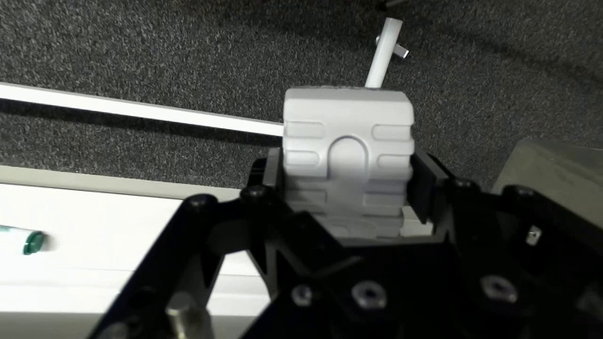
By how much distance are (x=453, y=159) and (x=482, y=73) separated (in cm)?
28.1

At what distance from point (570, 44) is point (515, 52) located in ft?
0.581

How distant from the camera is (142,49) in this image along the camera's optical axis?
0.791 metres

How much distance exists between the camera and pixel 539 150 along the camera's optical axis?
3.304 ft

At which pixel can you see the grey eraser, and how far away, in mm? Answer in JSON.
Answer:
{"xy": [348, 141], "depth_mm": 156}

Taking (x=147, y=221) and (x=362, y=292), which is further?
(x=147, y=221)

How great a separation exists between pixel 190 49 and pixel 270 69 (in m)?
0.207

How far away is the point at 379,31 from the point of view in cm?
85.6

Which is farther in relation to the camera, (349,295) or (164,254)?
(164,254)

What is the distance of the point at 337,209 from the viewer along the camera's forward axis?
16.1cm

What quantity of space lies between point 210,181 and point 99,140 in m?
0.315

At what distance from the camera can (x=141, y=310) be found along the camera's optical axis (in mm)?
79

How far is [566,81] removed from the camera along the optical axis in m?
1.009

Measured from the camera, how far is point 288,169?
0.157 meters

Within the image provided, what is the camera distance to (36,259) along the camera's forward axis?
0.240 m

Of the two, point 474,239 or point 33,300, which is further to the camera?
point 33,300

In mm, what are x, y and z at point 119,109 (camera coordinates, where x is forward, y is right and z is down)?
(638, -349, -117)

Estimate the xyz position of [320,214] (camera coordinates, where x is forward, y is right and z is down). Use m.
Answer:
(0.161, 0.012, 0.023)
